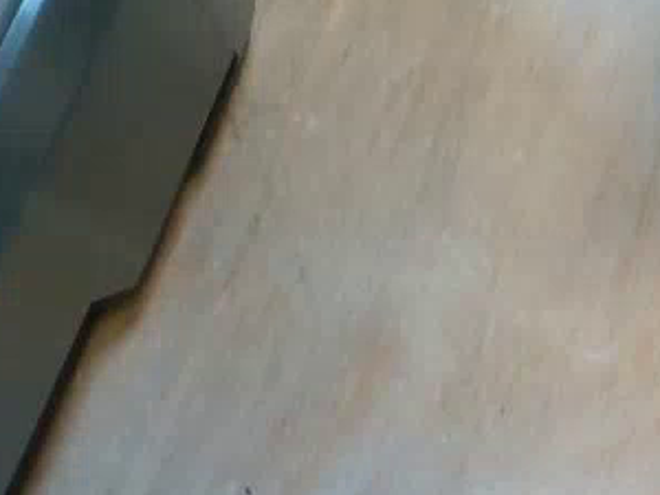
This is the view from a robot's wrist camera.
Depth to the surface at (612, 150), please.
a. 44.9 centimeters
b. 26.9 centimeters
b
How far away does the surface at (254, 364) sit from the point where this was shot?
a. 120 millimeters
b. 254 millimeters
b
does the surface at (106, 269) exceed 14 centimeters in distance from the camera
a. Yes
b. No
a
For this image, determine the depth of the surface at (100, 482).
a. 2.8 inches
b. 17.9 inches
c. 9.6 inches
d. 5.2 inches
c
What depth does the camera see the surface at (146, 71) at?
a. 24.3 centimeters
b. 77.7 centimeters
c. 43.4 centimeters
a
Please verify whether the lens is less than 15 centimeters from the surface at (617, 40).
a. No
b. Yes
a
